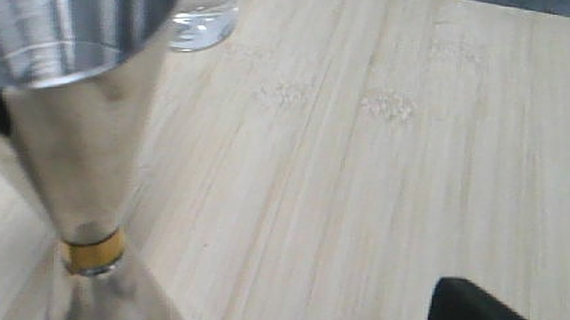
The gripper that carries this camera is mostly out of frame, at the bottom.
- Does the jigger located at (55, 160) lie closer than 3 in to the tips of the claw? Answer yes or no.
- Yes
